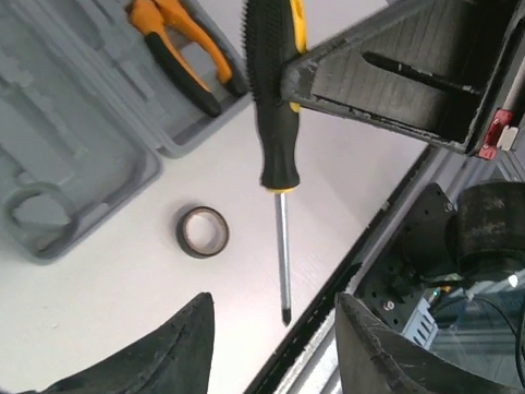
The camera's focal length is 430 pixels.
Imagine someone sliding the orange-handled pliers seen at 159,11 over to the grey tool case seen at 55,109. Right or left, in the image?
Left
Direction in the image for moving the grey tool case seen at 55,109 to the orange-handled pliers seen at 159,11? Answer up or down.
Up
